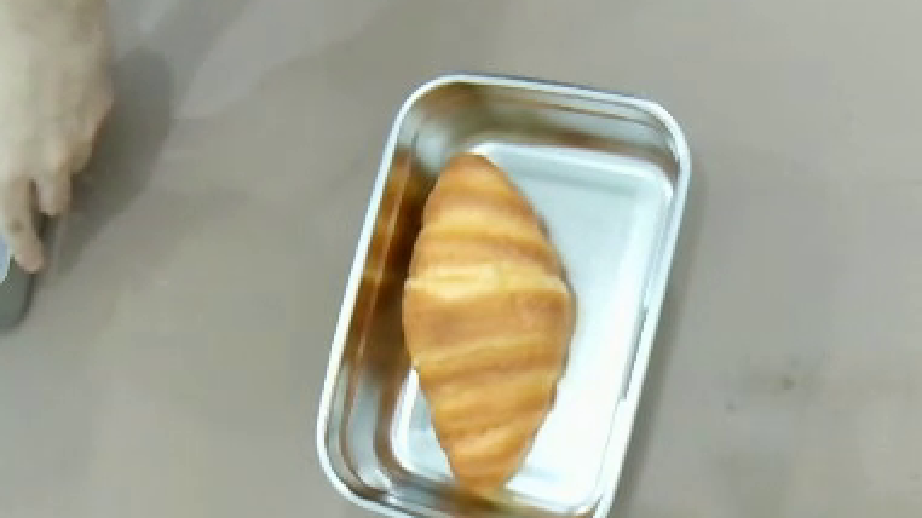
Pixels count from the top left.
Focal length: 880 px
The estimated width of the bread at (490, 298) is 3 inches.
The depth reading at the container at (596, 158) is 15 inches.
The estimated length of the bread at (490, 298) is 5 inches.
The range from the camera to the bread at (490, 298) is 14 inches.
